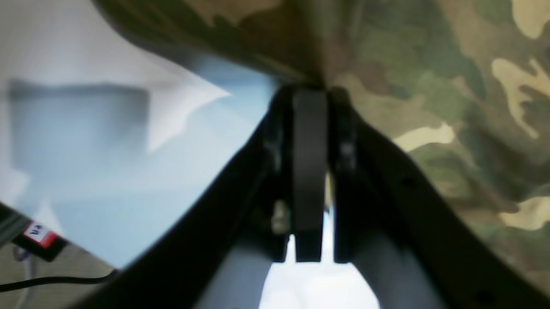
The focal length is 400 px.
Of the t-shirt @ (509, 70) and pixel (435, 251), the camera is farther from the t-shirt @ (509, 70).
Of pixel (41, 46) and pixel (196, 286), the camera is farther from pixel (41, 46).
Of pixel (528, 16) and pixel (365, 301), the camera is farther from pixel (365, 301).
Pixel (468, 45) lies at roughly 6 inches from the camera.
